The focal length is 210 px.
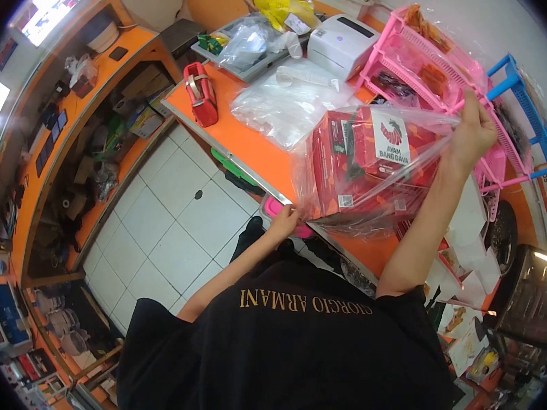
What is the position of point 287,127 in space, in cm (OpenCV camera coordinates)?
(3.9, -21.5, 55.1)

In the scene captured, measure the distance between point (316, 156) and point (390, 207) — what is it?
0.509ft

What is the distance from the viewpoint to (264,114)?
526 millimetres

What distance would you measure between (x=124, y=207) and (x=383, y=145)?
6.067 feet

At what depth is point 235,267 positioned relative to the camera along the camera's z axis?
396 millimetres

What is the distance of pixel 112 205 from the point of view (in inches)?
54.53

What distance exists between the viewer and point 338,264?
1273 mm

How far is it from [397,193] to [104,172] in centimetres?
172.8

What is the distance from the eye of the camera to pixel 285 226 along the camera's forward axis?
44.1 centimetres

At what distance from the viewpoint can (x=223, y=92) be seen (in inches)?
23.09

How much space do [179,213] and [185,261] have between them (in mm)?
357

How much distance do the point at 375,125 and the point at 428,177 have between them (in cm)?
11.5

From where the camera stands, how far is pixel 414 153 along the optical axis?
0.259 meters

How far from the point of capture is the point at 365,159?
0.251m

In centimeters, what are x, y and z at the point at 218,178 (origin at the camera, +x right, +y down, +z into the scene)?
(-40.0, -19.7, 148.7)

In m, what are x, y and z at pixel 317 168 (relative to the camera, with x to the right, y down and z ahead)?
(0.076, -0.063, 0.359)

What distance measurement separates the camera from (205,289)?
381mm

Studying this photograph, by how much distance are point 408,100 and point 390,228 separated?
46.4 centimetres
